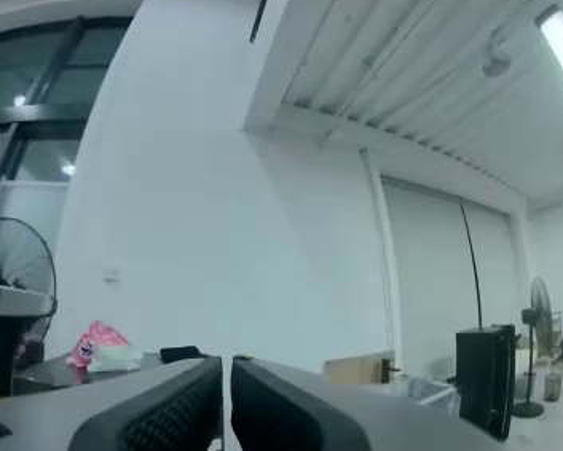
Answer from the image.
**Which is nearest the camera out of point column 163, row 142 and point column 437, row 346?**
point column 163, row 142

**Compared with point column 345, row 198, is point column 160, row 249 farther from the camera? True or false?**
false

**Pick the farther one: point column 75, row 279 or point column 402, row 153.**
point column 402, row 153

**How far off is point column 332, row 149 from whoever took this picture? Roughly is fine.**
2.2 meters

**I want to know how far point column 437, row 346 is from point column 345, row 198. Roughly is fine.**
1.9 meters

